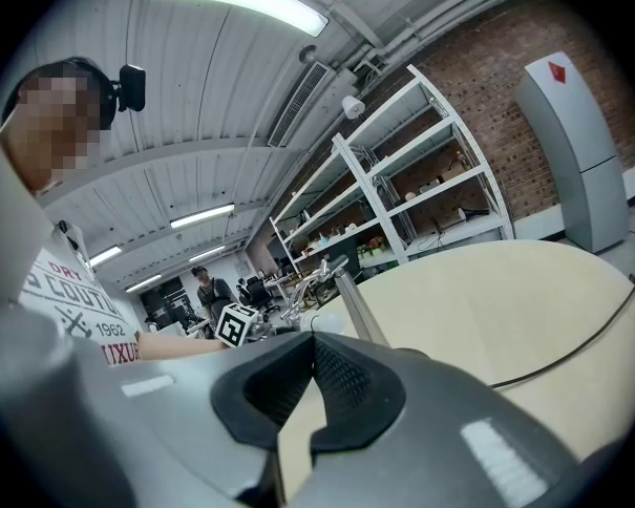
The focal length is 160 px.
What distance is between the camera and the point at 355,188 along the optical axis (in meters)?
1.552

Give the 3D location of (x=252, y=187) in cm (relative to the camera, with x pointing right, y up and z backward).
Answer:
(-140.0, 144.7, -312.6)

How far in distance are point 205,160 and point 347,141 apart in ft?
6.261

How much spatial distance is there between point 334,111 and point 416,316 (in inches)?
95.33

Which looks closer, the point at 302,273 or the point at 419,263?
the point at 419,263

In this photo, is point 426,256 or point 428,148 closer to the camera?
point 426,256

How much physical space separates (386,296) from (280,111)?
2381 millimetres

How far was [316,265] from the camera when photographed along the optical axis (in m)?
3.411

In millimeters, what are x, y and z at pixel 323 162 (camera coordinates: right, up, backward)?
(107, 1512, -2393)

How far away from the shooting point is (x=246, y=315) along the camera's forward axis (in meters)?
0.267

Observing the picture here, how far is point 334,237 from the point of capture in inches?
83.04

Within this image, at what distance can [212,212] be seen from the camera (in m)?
2.404

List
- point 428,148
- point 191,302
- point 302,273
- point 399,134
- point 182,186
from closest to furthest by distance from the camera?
point 428,148, point 399,134, point 182,186, point 302,273, point 191,302

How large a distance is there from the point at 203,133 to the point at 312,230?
7.697 feet

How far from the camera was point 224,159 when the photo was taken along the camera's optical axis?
193.4 cm

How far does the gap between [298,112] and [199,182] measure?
1.821m

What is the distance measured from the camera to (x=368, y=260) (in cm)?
184.7

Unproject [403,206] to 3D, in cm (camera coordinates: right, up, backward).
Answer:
(77.2, 43.0, -129.3)

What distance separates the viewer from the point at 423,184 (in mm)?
1542

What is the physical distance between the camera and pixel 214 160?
72.39 inches

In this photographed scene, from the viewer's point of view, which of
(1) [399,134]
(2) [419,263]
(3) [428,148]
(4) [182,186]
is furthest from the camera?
(4) [182,186]

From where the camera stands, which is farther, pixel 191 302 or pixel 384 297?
pixel 191 302

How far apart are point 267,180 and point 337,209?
189.6 cm
